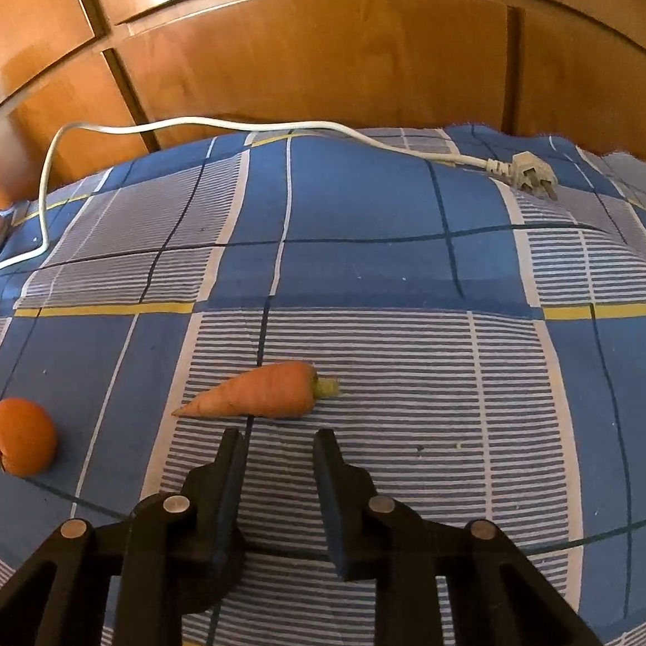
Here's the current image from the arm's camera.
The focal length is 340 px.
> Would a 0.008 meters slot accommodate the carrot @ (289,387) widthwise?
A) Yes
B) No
B) No
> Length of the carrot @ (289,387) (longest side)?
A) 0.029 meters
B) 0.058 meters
B) 0.058 meters
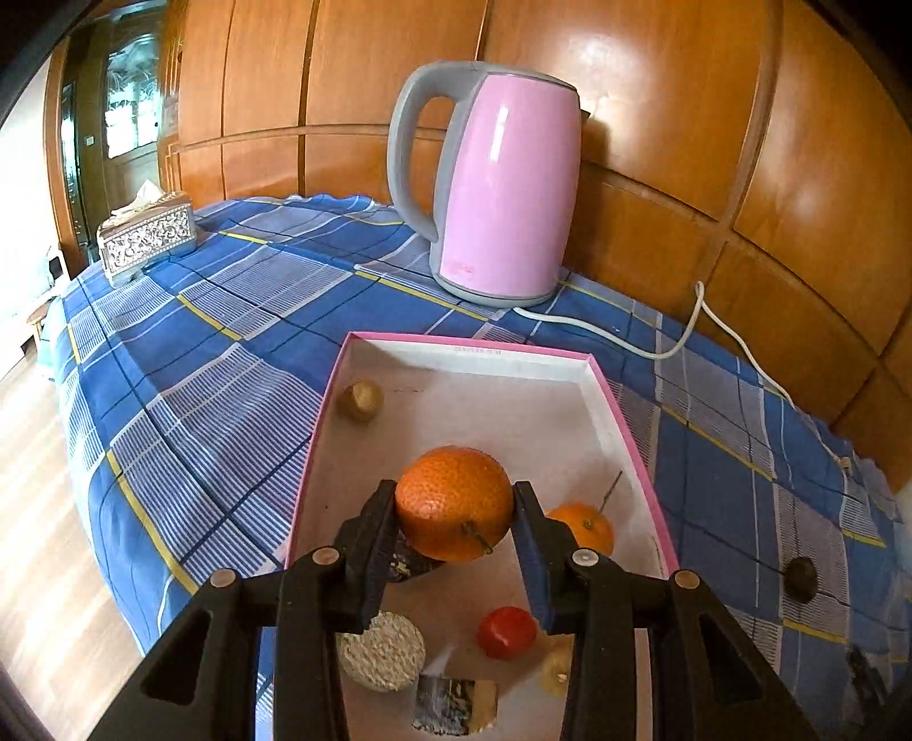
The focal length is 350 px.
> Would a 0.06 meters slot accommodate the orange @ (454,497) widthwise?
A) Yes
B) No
A) Yes
